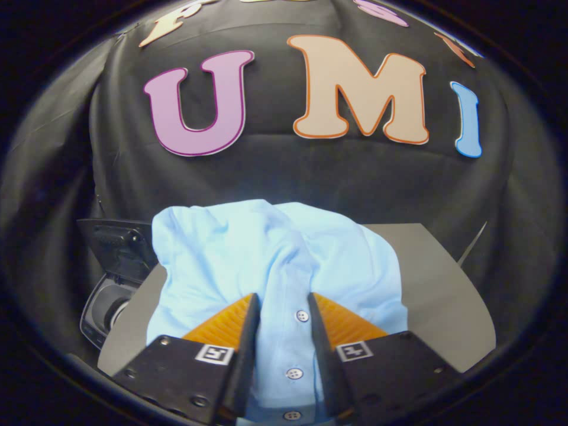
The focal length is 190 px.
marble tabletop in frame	NO.
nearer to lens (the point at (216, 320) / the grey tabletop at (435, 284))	point at (216, 320)
